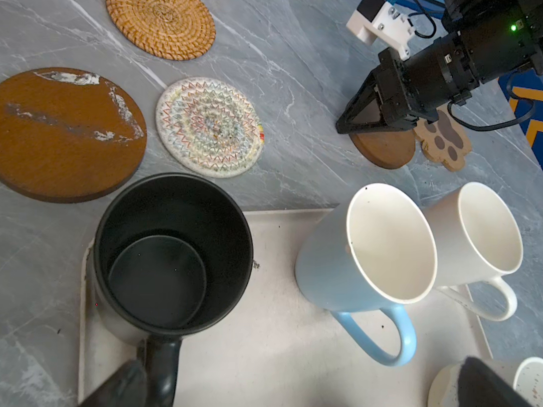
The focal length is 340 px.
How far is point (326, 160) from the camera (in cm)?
39.0
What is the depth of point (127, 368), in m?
0.088
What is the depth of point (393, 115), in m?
0.332
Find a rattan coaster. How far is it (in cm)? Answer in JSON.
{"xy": [160, 15], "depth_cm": 35.6}
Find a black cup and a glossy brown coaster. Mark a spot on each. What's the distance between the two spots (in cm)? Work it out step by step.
Black cup: at (170, 264), depth ≈ 25.9 cm
Glossy brown coaster: at (59, 126), depth ≈ 25.9 cm
Offset across the image ≈ 13.0 cm
Depth offset = 25.9 − 25.9 = 0.0 cm
Straight-line distance = √(offset across the image² + depth offset²) = √(13.0² + 0.0²) = 13.0 cm
